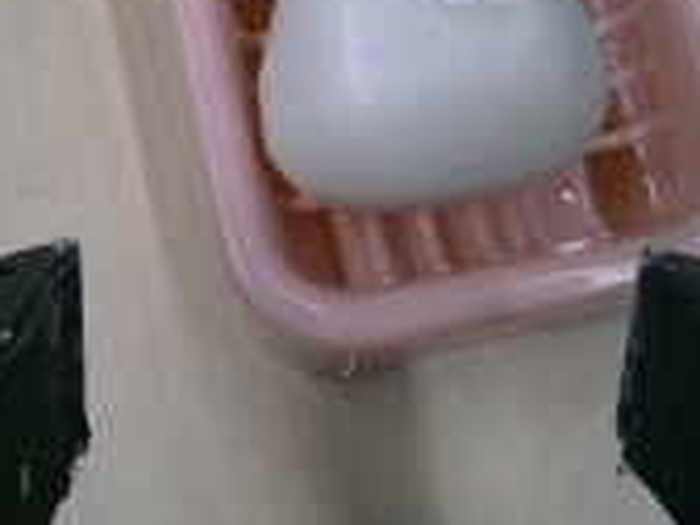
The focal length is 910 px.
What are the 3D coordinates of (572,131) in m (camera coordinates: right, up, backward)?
(0.031, 0.019, -0.131)

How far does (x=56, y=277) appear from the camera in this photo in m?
0.088

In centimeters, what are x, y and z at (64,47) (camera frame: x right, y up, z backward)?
(-5.6, 4.2, -17.2)

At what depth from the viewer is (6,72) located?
17.0 centimetres

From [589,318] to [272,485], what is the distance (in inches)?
2.50

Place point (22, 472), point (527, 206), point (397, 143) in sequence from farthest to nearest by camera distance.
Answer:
1. point (527, 206)
2. point (397, 143)
3. point (22, 472)

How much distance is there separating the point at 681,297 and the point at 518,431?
3.04 inches

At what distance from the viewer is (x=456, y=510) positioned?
0.526ft

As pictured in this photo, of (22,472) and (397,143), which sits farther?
(397,143)

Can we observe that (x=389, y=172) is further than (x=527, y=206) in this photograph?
No

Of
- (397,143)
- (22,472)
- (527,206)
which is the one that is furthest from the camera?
(527,206)

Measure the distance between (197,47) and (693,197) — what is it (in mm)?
80

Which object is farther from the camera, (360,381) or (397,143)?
(360,381)

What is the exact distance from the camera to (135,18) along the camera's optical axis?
0.173 m

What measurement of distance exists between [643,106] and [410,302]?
5.6cm

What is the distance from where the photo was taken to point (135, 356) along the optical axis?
16.2 centimetres

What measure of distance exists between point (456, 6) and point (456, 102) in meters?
0.013

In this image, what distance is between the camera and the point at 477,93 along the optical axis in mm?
125

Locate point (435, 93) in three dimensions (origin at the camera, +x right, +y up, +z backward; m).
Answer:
(0.011, 0.023, -0.125)

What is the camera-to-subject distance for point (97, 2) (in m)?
0.174

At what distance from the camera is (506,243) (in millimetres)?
148

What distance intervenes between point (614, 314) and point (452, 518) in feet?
0.152

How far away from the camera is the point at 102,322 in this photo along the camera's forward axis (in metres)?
0.162
